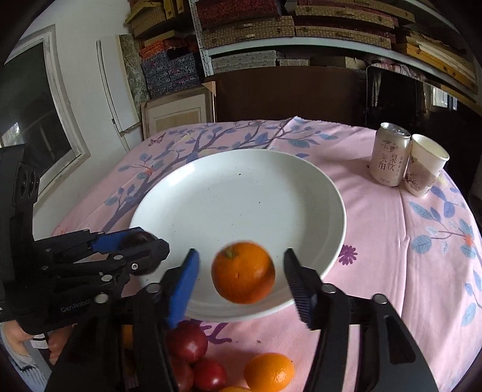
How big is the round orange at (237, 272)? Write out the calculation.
Physical size ≈ 4.0 cm
Edges: (211, 272), (275, 272)
Apparent size = 275 - 211 = 64 px
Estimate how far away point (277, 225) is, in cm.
21.2
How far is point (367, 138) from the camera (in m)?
0.341
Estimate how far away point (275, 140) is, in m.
0.369
